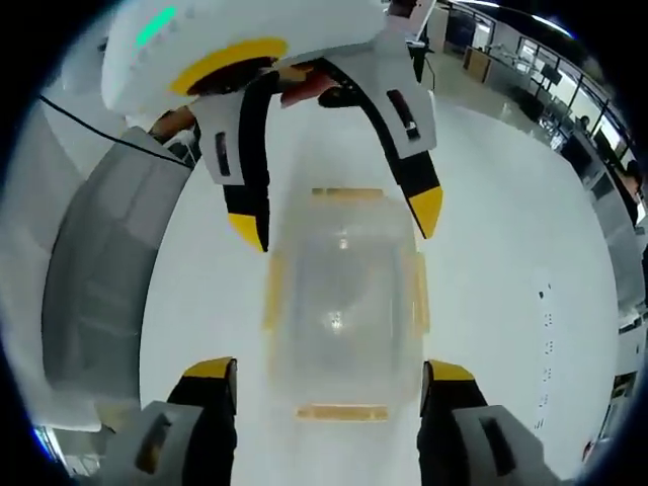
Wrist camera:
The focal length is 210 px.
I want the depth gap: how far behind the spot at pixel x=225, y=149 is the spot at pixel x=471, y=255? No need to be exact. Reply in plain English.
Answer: Close to 13 cm.
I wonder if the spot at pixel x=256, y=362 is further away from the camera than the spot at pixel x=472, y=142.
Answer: No.
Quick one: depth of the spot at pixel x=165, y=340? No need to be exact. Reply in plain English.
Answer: About 21 cm from the camera.
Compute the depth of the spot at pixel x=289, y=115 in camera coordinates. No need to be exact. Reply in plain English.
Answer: Close to 36 cm.
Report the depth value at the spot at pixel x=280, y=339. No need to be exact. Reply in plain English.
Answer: The spot at pixel x=280, y=339 sits about 20 cm away.
